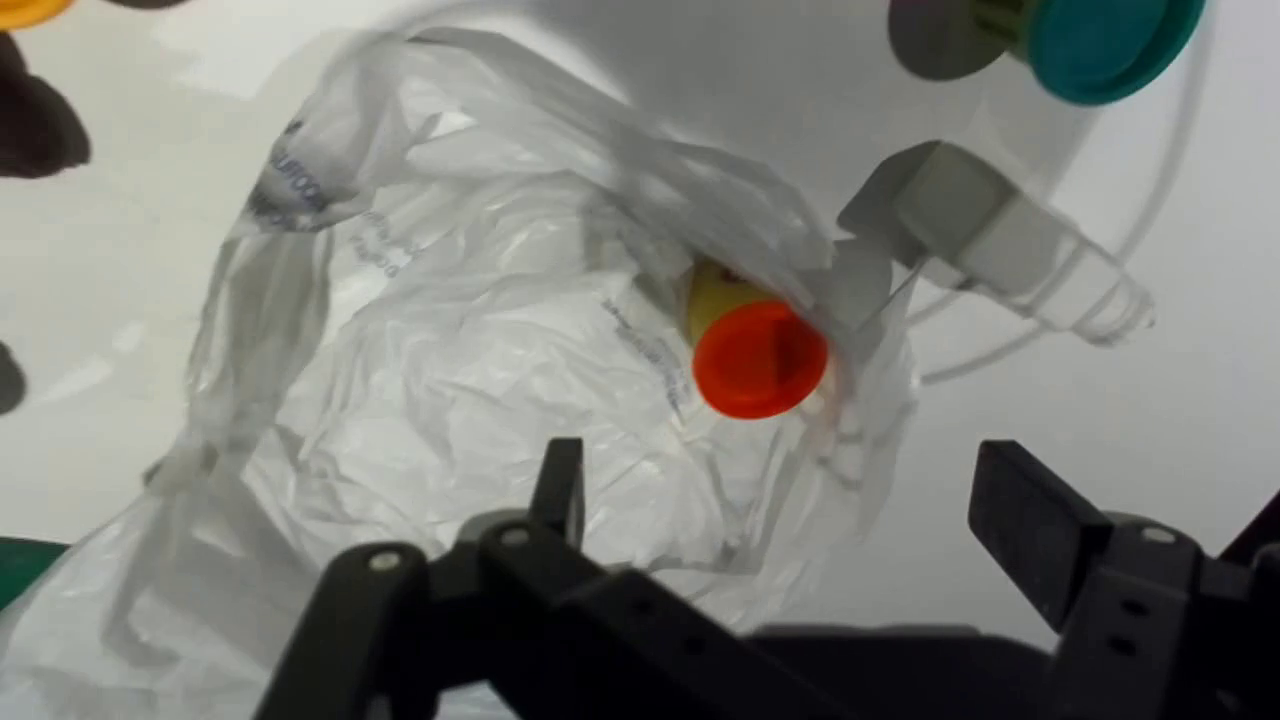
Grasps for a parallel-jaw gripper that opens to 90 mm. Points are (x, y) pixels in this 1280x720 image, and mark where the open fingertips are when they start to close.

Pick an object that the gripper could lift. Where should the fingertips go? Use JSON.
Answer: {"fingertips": [[977, 310], [1086, 198]]}

